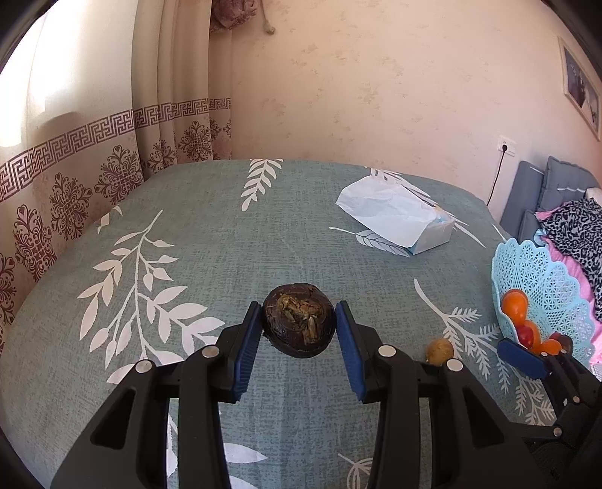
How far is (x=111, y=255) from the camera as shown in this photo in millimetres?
228

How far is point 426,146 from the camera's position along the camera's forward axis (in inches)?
37.15

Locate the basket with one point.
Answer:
[541,271]

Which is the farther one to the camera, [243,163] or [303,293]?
[243,163]

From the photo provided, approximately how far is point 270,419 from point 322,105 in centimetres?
106.9

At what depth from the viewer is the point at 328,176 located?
41.0cm

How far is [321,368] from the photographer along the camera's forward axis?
0.535ft

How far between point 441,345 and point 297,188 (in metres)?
0.316

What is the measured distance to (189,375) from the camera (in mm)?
60

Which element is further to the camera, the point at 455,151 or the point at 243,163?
the point at 455,151

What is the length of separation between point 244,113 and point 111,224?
33.48 inches

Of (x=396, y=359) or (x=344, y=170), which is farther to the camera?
(x=344, y=170)

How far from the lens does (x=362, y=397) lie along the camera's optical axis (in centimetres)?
6.3

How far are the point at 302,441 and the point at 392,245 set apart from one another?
0.819ft

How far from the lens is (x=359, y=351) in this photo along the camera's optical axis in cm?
7.6

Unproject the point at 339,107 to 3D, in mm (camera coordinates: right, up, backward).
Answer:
(184, 624, -881)

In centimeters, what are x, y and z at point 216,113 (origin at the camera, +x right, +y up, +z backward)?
(-35.6, 58.6, -84.1)

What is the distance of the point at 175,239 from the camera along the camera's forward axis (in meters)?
0.273
